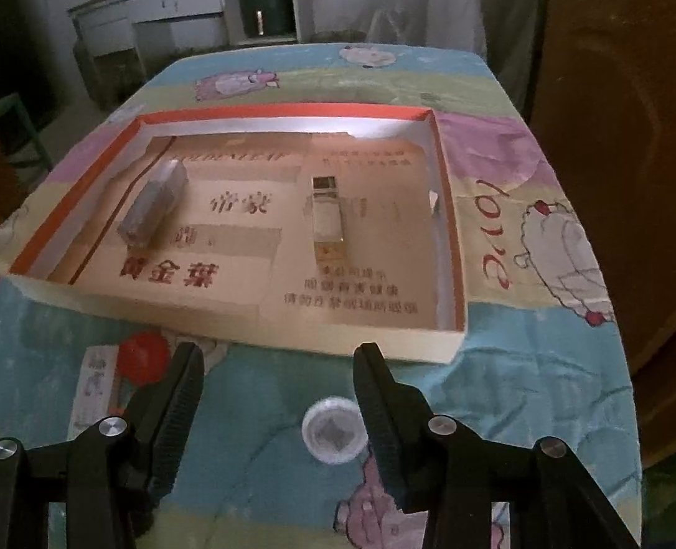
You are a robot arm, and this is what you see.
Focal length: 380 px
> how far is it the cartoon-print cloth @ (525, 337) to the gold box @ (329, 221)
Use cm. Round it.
14 centimetres.
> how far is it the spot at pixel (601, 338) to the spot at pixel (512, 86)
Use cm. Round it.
132 centimetres.
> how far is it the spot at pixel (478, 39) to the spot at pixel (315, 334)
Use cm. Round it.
141 centimetres.
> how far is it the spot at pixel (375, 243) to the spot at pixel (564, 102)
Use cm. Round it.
84 centimetres.
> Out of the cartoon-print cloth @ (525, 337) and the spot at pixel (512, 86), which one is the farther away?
The spot at pixel (512, 86).
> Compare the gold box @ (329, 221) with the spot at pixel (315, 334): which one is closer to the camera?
The spot at pixel (315, 334).
